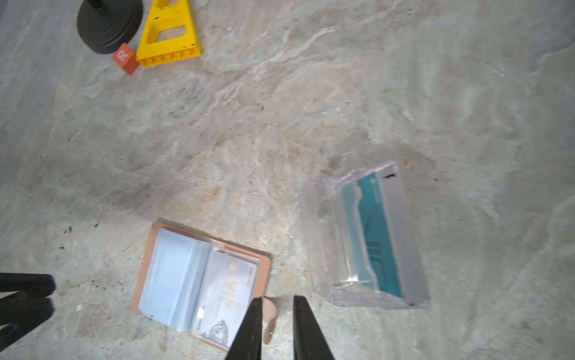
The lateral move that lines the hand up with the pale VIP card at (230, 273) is 59 mm to the left.
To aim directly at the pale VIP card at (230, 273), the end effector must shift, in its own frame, down.
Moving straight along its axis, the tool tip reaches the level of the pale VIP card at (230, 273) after 112 mm.
